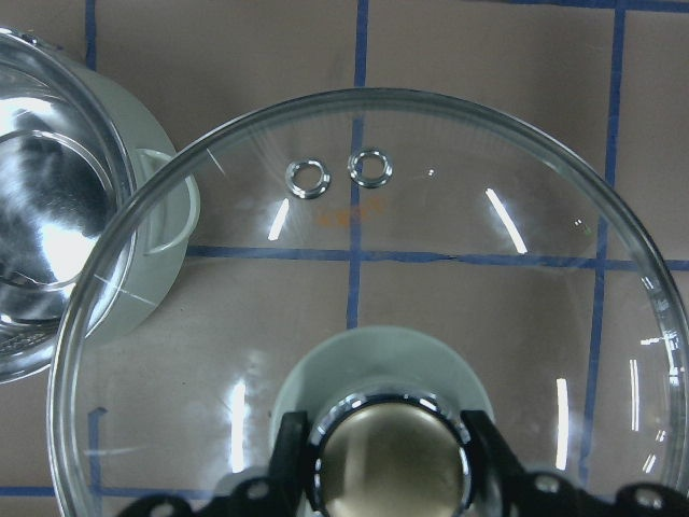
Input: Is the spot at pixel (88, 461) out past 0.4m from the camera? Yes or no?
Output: No.
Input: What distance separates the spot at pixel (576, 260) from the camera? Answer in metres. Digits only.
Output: 0.46
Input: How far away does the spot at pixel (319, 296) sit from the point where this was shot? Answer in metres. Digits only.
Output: 0.47
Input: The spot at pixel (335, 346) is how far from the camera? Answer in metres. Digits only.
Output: 0.16
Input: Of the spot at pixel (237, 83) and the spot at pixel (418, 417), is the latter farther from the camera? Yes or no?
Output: No.
